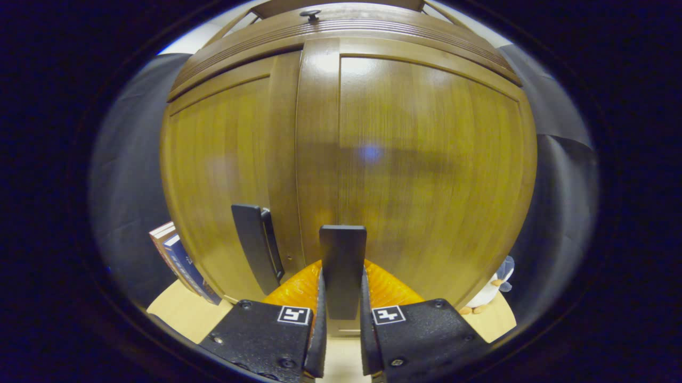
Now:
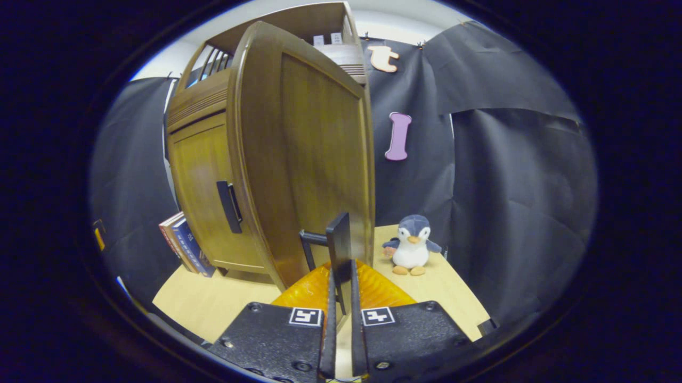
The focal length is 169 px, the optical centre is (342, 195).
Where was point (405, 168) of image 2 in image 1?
hidden
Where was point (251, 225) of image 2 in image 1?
moved
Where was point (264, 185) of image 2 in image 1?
moved
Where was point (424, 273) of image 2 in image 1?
[485, 310]
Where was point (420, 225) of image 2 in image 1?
[508, 265]
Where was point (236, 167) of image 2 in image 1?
moved
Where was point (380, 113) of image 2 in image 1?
hidden
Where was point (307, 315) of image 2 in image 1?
on the gripper
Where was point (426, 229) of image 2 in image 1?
[511, 269]
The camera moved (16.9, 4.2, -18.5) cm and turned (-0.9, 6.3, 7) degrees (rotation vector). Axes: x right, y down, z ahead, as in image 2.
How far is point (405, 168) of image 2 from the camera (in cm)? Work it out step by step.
Match in image 1: hidden, so can't triangulate
Estimated depth ≈ 89.5 cm
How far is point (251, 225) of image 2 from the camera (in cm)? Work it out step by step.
Match in image 1: it moved, so can't triangulate
Estimated depth ≈ 11.0 cm
